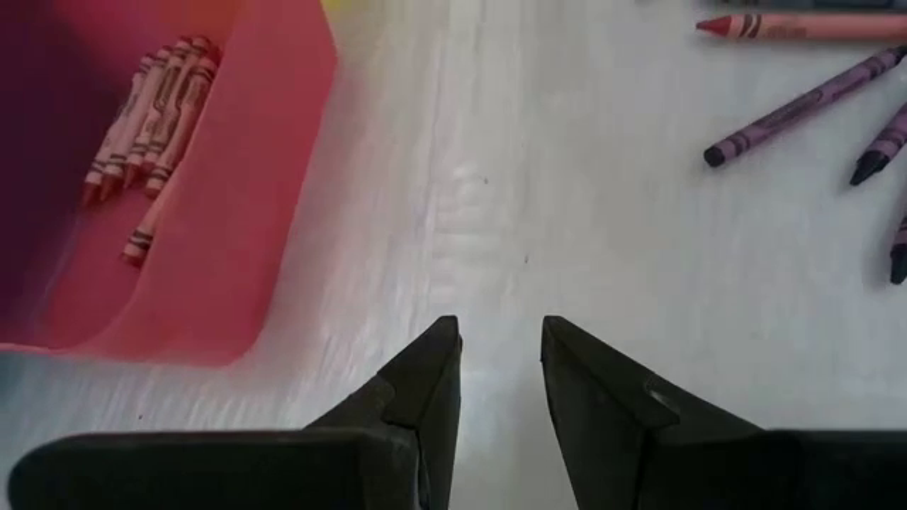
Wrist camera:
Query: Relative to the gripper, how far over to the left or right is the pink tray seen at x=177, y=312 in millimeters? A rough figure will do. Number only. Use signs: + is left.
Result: 93
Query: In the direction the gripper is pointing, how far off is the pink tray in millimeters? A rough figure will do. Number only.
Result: 25
